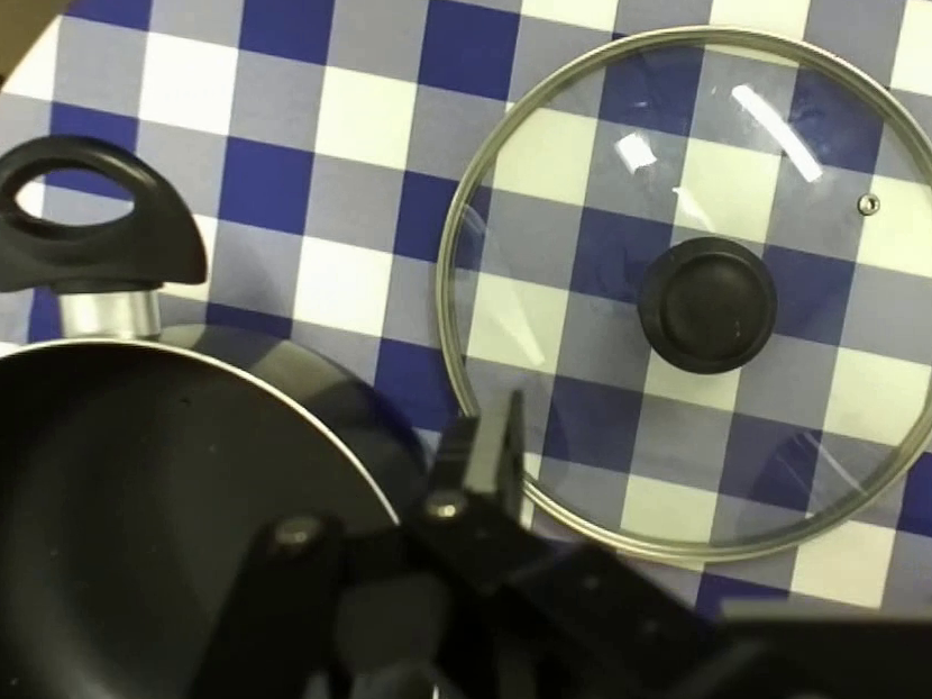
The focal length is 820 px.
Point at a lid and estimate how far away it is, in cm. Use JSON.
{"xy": [706, 280], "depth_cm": 33.3}
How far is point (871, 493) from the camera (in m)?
0.381
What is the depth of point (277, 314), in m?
0.397
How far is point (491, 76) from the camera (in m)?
0.381
